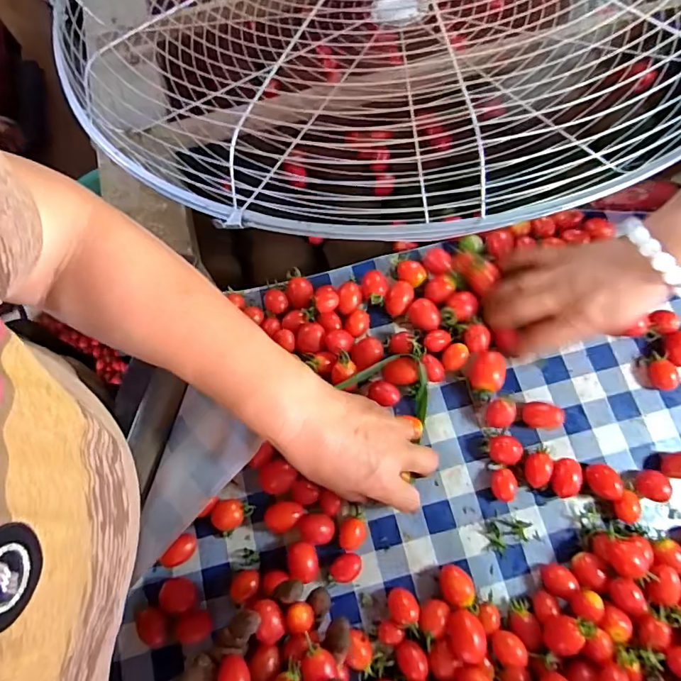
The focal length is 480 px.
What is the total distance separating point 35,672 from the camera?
192 millimetres

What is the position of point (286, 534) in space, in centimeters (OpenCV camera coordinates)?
(-4.7, 16.7, 41.1)

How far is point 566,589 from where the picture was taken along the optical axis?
38.0cm

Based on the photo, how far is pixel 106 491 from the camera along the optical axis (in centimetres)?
22.6

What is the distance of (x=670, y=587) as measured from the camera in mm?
369

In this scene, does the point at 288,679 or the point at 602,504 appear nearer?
the point at 288,679

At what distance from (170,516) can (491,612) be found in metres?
0.27

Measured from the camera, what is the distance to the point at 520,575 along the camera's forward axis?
403 millimetres

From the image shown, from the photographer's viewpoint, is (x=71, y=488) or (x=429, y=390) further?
(x=429, y=390)

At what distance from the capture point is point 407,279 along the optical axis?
47.3 centimetres

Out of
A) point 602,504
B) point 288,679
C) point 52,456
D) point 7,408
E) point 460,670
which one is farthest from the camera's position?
point 602,504

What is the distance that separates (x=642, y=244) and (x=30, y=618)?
0.45 meters

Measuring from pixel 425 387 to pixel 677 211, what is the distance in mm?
246

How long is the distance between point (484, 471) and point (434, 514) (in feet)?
0.19

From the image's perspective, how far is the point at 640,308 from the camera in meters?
0.39

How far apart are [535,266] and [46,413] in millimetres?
389

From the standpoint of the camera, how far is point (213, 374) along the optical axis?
0.31 meters

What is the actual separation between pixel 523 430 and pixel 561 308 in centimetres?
11.7

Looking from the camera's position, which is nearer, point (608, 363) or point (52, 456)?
point (52, 456)

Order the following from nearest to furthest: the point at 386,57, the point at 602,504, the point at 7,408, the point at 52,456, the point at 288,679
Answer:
the point at 7,408
the point at 52,456
the point at 288,679
the point at 602,504
the point at 386,57

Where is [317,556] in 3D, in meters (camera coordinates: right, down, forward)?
(-0.019, 0.182, 0.401)

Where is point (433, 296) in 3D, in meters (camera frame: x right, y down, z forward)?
(0.091, -0.043, 0.465)

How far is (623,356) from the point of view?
459mm
